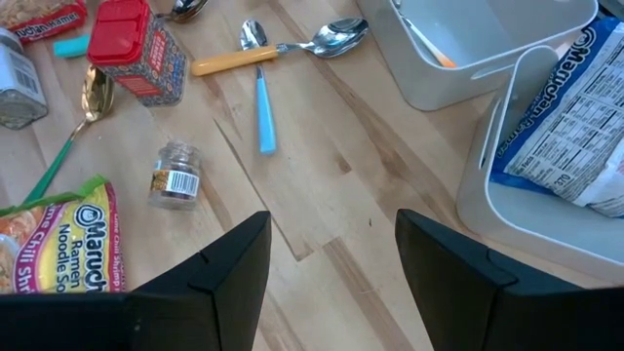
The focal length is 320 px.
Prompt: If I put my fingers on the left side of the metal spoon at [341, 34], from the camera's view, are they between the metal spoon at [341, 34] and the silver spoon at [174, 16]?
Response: yes

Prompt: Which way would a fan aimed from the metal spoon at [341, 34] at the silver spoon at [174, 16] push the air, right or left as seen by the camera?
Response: left

